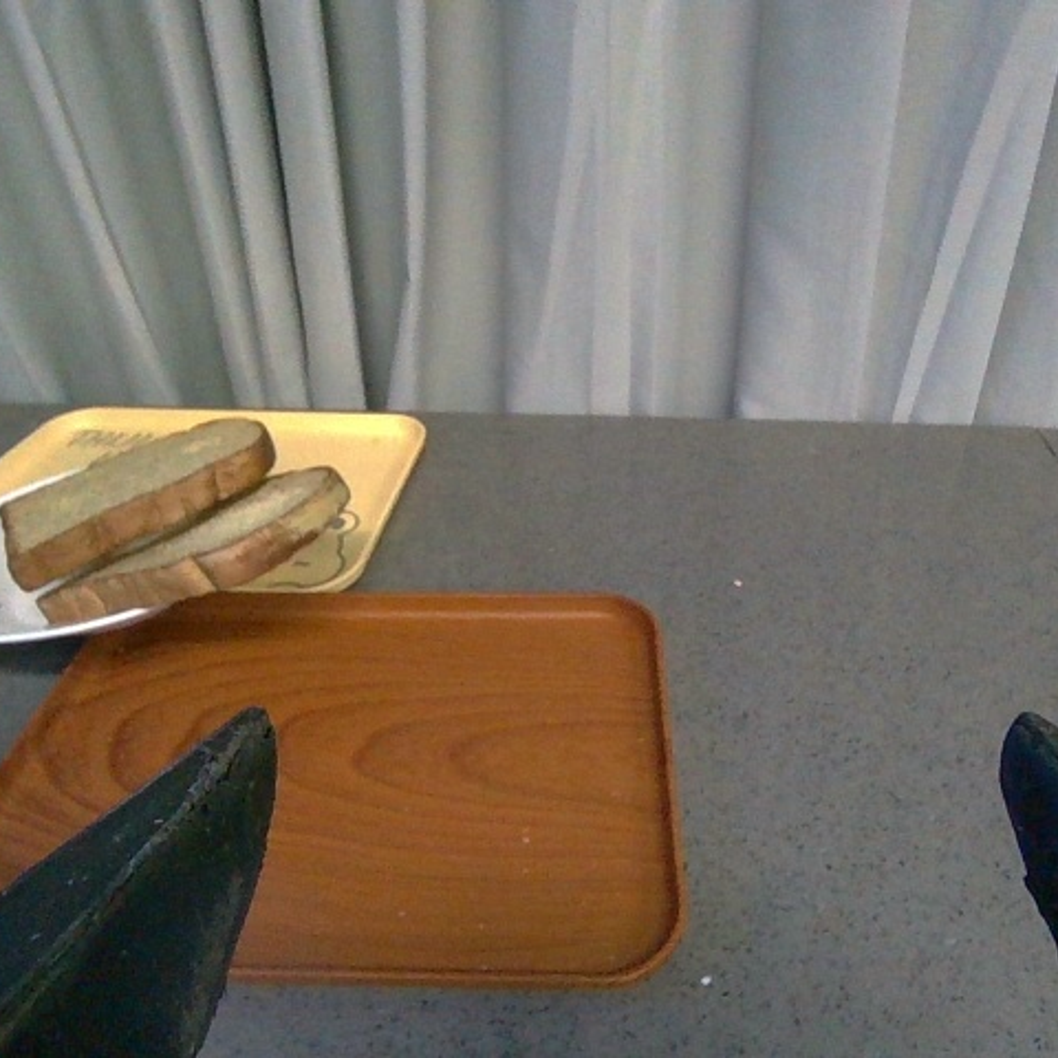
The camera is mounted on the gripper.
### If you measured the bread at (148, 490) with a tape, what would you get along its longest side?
About 5.2 inches.

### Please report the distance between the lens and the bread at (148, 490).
About 16.8 inches.

